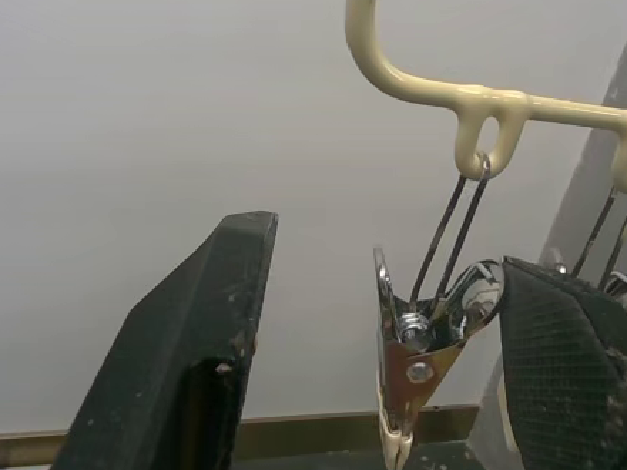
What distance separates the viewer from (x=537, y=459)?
0.253ft

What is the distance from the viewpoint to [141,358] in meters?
0.067

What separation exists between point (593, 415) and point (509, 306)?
0.102ft

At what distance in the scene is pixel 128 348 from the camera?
6.9cm

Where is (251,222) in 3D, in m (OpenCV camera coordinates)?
(-0.010, -0.002, 0.091)

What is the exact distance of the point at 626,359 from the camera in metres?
0.067

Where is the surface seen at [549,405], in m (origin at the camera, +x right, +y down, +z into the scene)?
(0.033, 0.024, 0.077)

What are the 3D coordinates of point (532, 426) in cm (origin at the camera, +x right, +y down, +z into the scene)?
(3.2, 2.8, 8.0)

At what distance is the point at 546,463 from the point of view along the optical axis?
0.246 ft

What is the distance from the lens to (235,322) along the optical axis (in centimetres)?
6.8

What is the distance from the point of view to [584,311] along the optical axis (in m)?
0.076

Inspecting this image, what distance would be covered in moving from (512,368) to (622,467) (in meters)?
0.030

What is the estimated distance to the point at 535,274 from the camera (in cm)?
9.4

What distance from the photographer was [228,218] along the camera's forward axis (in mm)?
91
